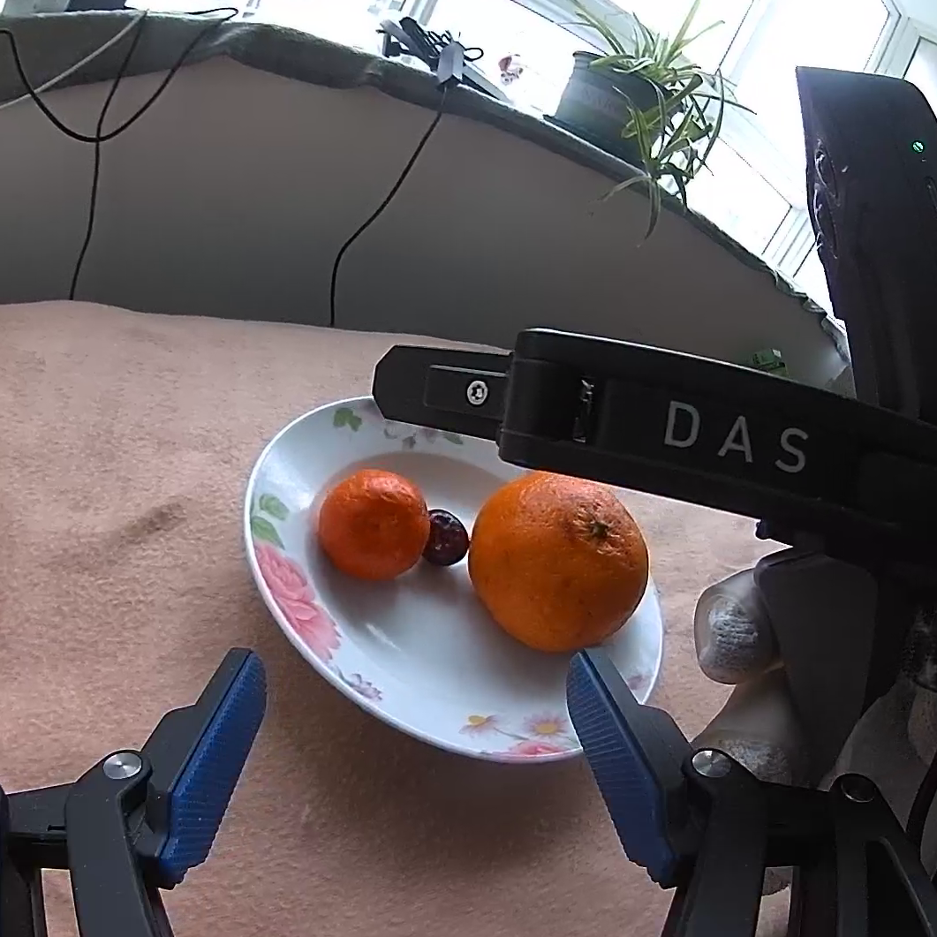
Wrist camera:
1. Starting at the potted plant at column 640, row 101 and applying the offset to the tangerine at column 375, row 527 twice, on which side of the tangerine at column 375, row 527 do you land, right or left?
left
2. If this shot were printed on clear film and looked at from the front, would the potted plant appear on the right or left of the tangerine at column 375, row 527?
right
3. After a quarter turn clockwise of the image, which of the potted plant or the tangerine at column 375, row 527 lies closer to the left edge?
the tangerine
4. Relative to the potted plant, does the tangerine at column 375, row 527 belong to the background or the foreground of the shot?
the foreground
